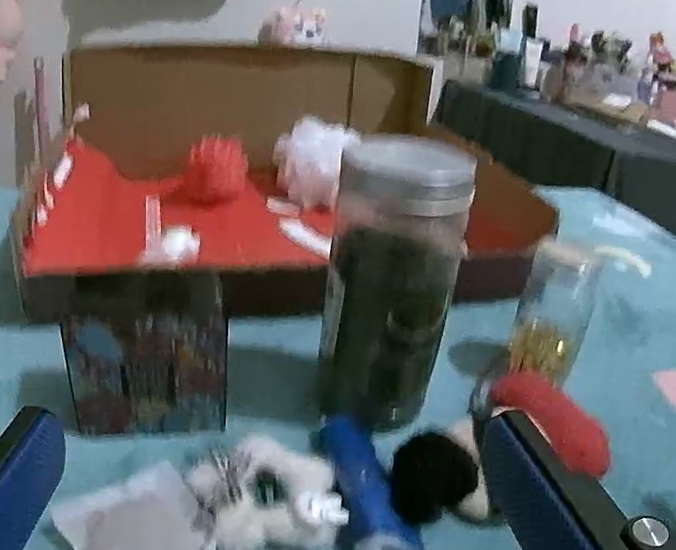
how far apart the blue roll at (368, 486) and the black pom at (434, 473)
27 millimetres
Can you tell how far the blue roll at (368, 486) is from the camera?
202 millimetres
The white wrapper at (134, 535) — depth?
162 millimetres
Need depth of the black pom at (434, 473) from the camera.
194 millimetres
